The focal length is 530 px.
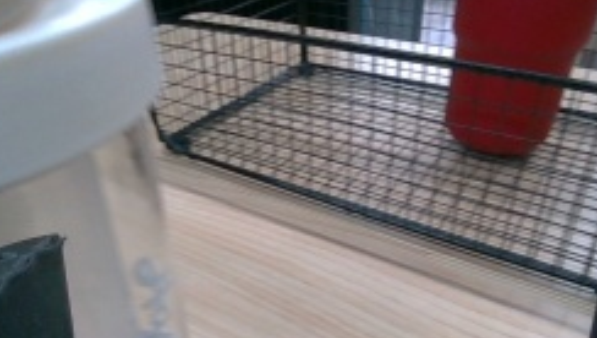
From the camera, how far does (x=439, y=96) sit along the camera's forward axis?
0.466 metres

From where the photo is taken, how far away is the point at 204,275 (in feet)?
0.915

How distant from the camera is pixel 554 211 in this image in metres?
0.316

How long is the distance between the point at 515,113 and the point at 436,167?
0.192 feet

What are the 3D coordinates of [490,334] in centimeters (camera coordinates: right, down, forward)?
(8.7, 7.5, 23.7)

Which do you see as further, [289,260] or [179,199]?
[179,199]

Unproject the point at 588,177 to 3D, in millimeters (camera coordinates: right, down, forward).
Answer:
(186, 6, 345)

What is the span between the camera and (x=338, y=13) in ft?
5.179

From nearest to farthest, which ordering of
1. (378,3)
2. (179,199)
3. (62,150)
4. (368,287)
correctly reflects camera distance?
(62,150) → (368,287) → (179,199) → (378,3)

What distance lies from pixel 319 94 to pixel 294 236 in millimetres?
211

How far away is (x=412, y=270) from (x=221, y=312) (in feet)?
0.332

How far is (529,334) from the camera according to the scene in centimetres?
23.6

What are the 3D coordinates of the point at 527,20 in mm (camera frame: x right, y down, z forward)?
(128, -82, 310)

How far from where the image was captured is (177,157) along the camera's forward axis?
397 mm

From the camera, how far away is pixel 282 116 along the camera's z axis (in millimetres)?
450

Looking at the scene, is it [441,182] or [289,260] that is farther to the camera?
[441,182]

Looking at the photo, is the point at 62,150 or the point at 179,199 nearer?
the point at 62,150

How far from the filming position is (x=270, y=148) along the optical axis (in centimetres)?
40.1

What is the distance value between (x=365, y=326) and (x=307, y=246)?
0.223 feet

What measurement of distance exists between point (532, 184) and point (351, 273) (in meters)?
0.144

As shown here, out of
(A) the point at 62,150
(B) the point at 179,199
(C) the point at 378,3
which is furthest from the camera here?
(C) the point at 378,3

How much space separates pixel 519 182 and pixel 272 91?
23.9 centimetres

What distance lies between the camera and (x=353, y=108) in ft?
1.494
